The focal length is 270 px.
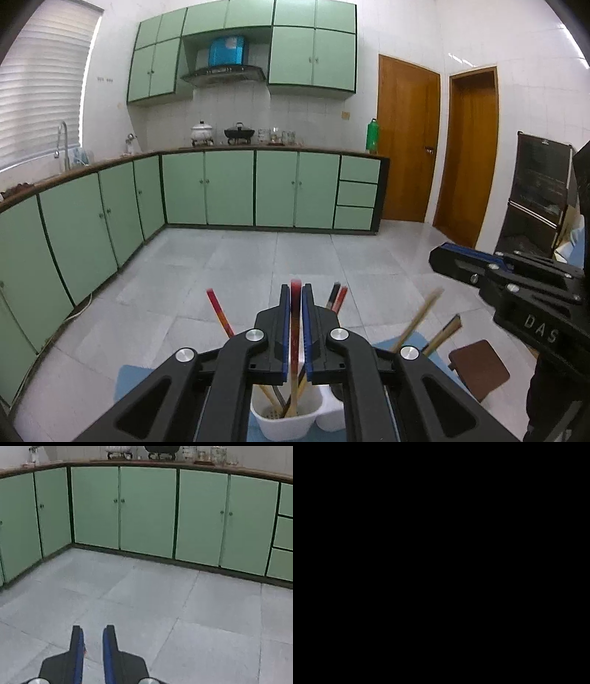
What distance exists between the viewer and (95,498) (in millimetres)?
2133

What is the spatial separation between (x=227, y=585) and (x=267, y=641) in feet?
1.976

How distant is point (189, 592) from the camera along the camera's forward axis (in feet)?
5.686

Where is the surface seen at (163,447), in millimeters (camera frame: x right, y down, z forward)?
(165, -914, 1990)

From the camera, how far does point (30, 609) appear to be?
1.455 metres

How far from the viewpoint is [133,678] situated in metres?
0.087

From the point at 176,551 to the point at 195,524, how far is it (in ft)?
0.867

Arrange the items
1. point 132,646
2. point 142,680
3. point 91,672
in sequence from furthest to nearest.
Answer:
point 132,646 → point 91,672 → point 142,680

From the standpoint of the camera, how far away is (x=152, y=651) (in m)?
1.228

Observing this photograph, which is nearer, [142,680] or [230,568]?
[142,680]

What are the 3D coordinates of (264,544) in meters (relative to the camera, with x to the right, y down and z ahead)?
(0.850, -0.146, 1.790)

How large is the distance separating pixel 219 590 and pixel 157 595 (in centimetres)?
43.6

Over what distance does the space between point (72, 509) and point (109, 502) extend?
36.8 cm

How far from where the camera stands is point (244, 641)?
1302 millimetres

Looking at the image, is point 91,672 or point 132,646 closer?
point 91,672

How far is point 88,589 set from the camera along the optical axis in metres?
1.710

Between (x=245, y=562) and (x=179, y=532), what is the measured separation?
1.788 ft

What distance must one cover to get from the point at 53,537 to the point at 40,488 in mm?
439

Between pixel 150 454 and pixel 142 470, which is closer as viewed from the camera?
pixel 142 470

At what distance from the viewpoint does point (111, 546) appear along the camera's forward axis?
2260 millimetres

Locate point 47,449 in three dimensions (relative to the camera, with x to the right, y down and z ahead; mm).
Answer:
(-983, -1228, 2493)

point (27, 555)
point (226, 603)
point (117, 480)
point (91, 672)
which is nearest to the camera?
point (91, 672)

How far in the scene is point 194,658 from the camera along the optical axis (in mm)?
1194
